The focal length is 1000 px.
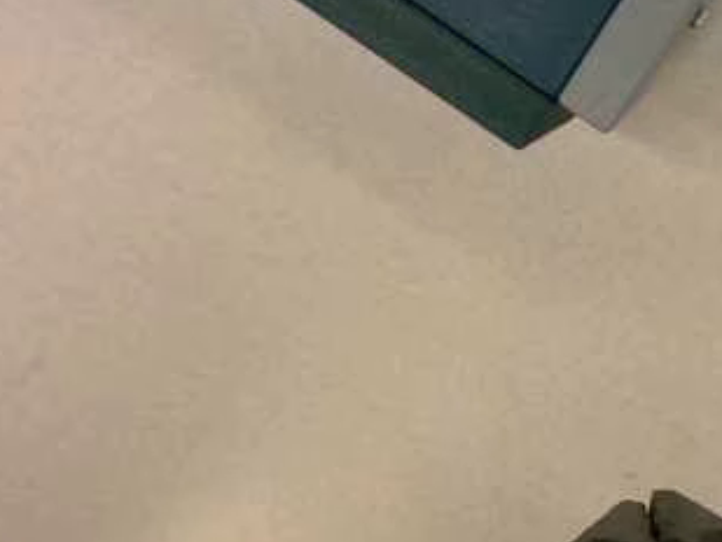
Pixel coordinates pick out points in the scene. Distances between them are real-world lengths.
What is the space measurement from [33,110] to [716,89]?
0.602 ft

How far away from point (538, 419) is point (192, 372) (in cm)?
10.1

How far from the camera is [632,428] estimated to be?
0.264 metres

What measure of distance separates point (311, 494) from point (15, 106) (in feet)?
0.439

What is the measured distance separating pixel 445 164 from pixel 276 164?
4.6 cm

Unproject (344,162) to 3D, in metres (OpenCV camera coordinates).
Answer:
(-0.003, -0.028, 0.275)

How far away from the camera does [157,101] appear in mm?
288

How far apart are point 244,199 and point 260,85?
0.031m

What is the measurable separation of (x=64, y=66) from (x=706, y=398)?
194 millimetres

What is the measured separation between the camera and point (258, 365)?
0.296 metres

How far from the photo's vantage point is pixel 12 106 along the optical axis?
0.991 feet

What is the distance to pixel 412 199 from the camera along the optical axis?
0.271 metres

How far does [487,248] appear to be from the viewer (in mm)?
267

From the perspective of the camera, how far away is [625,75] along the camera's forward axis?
168mm

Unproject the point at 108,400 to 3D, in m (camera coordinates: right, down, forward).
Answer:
(-0.071, 0.039, 0.313)

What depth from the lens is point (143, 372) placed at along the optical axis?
308 mm

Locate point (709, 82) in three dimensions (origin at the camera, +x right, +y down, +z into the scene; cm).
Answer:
(8.6, -4.8, 24.0)

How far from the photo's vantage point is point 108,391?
0.313 metres
